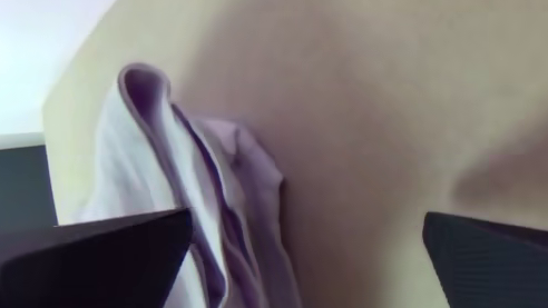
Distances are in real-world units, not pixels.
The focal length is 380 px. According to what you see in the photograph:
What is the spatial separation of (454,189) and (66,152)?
0.559m

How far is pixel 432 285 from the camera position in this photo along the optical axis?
0.122 m

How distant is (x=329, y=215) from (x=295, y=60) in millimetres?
65

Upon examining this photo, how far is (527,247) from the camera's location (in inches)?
2.28

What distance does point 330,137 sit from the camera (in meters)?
0.147

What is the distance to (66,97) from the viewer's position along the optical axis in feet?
1.605

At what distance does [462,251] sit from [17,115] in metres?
0.948

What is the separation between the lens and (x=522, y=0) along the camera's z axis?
0.280ft

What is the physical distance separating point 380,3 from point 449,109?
44 millimetres

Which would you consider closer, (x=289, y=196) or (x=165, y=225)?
(x=165, y=225)

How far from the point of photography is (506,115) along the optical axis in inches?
3.78

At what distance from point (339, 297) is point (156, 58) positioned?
0.192m

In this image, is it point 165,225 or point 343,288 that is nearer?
point 165,225

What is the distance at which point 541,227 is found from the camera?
0.091 metres

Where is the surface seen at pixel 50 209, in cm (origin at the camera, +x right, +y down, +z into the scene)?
(-100.6, 26.6, 150.1)

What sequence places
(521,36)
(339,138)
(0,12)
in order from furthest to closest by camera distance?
(0,12) > (339,138) > (521,36)

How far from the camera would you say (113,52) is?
31.7cm

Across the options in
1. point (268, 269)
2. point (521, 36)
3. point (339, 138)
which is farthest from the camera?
point (268, 269)

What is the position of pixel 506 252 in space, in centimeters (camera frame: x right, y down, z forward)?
(4.6, 2.1, 6.5)

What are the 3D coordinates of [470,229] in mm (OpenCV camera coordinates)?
(45, 19, 80)

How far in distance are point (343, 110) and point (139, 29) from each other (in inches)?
7.79

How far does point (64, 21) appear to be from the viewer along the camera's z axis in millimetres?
365

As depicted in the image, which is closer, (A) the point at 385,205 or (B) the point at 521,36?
(B) the point at 521,36
